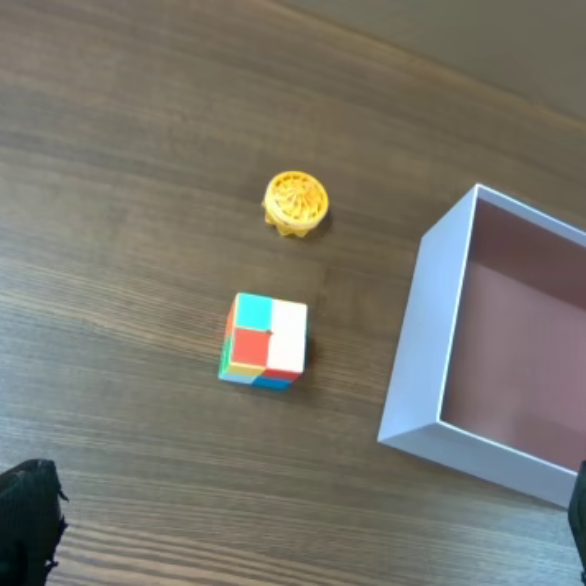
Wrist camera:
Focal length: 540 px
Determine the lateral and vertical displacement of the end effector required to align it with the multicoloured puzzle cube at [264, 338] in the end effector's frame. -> 3.5 centimeters left, 10.7 centimeters down
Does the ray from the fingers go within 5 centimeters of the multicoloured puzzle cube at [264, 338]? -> no
